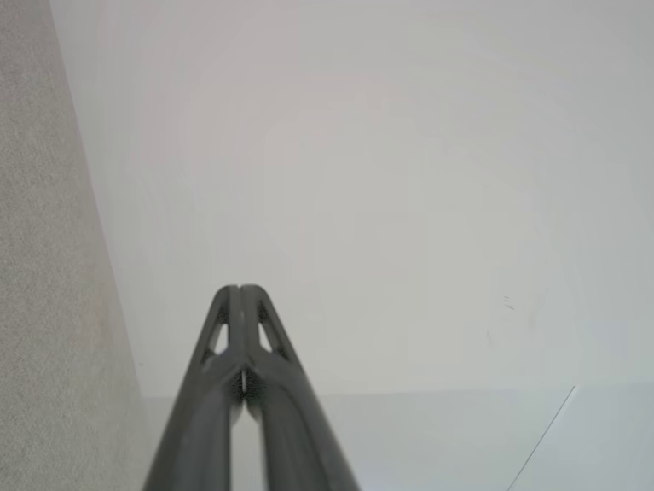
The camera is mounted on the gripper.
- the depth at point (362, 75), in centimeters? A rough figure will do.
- approximately 53 cm
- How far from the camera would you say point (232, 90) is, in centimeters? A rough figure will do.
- approximately 51 cm
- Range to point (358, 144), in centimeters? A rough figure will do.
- approximately 56 cm
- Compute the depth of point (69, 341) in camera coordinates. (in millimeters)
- approximately 295 mm
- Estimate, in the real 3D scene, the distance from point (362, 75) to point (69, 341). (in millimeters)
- approximately 437 mm
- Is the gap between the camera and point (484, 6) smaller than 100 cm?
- yes
